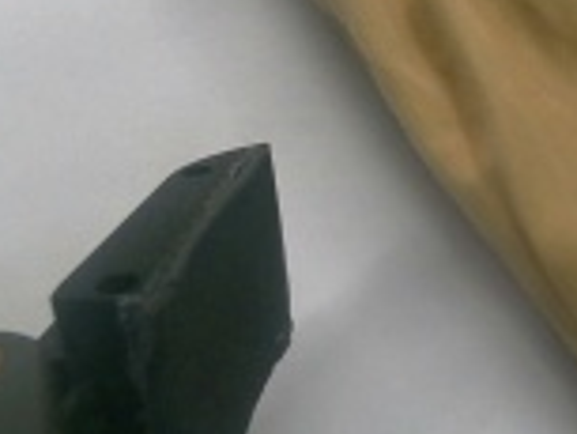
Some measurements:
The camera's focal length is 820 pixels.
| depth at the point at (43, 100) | 6.0 inches. |
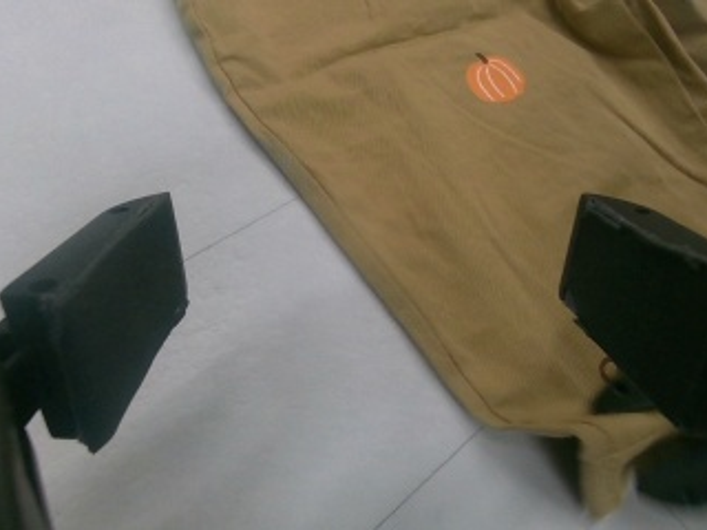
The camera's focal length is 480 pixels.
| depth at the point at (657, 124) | 8.1 inches. |
